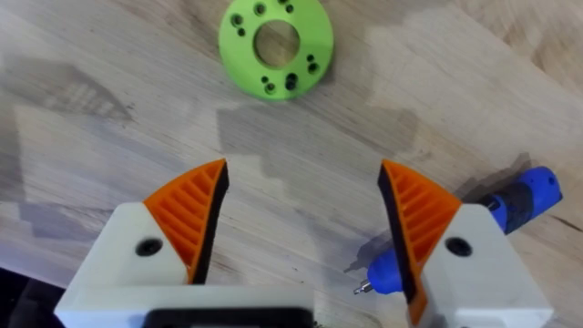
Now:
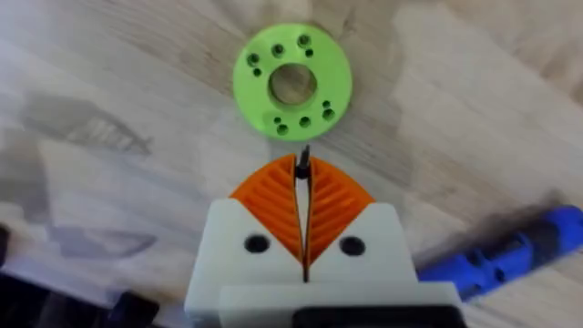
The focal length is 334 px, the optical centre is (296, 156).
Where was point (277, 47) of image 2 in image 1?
[259, 7]
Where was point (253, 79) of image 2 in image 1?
[238, 39]
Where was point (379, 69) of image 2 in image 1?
[357, 32]
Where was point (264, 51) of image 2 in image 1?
[247, 10]
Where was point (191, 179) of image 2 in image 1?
[174, 147]
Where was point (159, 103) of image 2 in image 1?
[143, 66]
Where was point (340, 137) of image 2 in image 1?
[321, 101]
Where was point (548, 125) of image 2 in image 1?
[514, 88]
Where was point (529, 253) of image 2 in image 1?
[505, 213]
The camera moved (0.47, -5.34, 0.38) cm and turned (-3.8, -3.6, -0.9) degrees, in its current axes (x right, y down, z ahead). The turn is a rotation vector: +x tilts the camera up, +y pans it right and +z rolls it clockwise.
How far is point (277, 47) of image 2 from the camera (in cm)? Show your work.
Same point in image 1: (259, 7)
Lens distortion: small
Without the rotation = (259, 7) rotated by (3.8, 3.6, 0.9) degrees = (282, -20)
Shift in y = -20 − 47 = -67 px
Pixels from centre = -20 − 156 = -176 px
Depth = (focal length × move down − pixels from centre × move ahead) / shift = (334 × (-5.34) − (-176) × 0.38) / (-67) = (-1783.56 − (-66.88)) / (-67) = -1716.68 / (-67) = 25.6 cm
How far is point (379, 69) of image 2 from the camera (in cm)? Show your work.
Same point in image 1: (357, 32)
Lens distortion: small
Without the rotation = (357, 32) rotated by (3.8, 3.6, 0.9) degrees = (383, 5)
Shift in y = 5 − 69 = -64 px
Pixels from centre = 5 − 156 = -151 px
Depth = (focal length × move down − pixels from centre × move ahead) / shift = (334 × (-5.34) − (-151) × 0.38) / (-64) = (-1783.56 − (-57.38)) / (-64) = -1726.18 / (-64) = 27.0 cm
